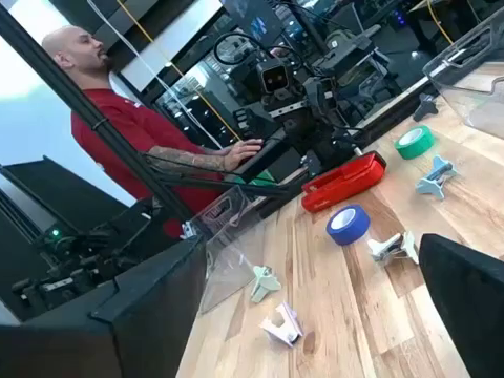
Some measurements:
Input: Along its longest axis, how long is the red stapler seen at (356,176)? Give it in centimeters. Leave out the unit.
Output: 17.0
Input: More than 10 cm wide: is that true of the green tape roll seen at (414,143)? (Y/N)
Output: N
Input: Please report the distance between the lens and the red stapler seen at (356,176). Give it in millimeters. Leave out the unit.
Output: 580
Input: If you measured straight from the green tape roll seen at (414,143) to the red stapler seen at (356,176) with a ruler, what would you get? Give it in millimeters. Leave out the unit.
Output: 107
